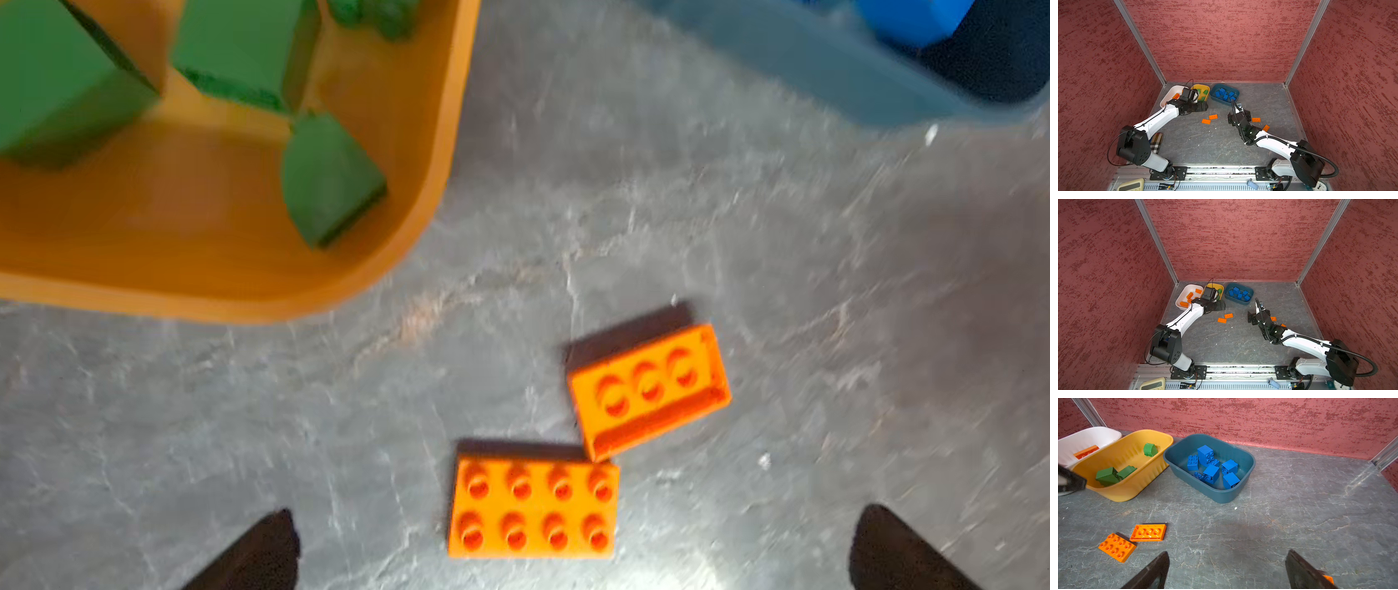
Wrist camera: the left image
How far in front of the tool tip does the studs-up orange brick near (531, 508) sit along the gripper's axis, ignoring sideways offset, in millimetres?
About 84mm
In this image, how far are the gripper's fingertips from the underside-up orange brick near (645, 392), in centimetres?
About 14.4cm
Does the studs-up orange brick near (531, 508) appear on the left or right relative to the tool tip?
Left
